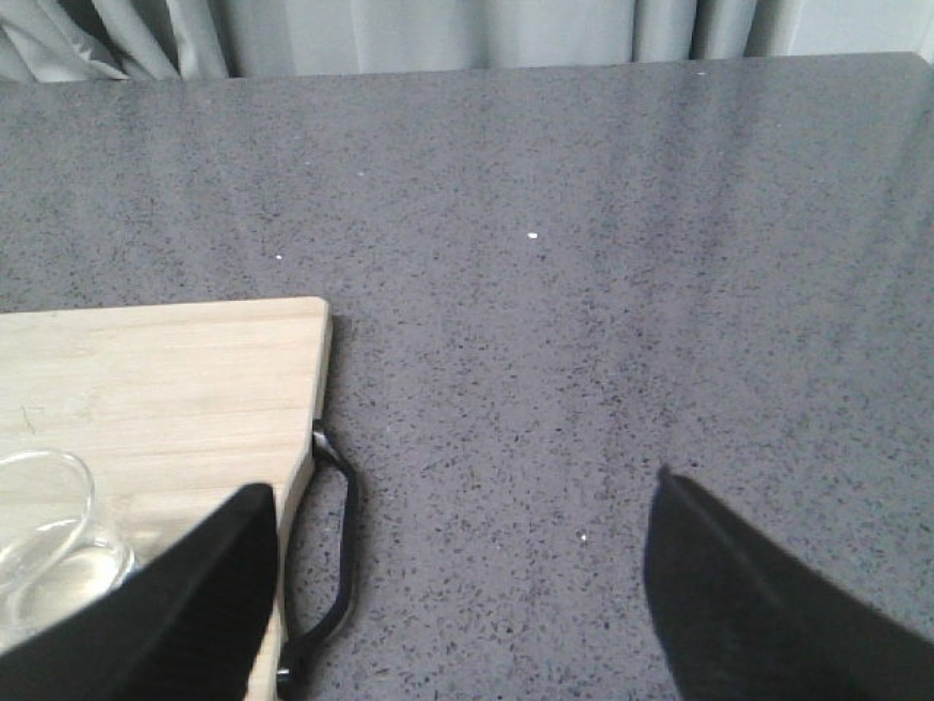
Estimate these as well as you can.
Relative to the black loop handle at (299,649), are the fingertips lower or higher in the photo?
In the photo, the fingertips appear higher than the black loop handle at (299,649).
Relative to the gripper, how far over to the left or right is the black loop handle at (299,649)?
2.2 inches left, more or less.
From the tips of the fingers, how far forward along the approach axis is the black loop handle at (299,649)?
That'd be 3.6 inches.
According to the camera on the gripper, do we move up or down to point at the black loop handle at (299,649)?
Head down to aim at the black loop handle at (299,649).
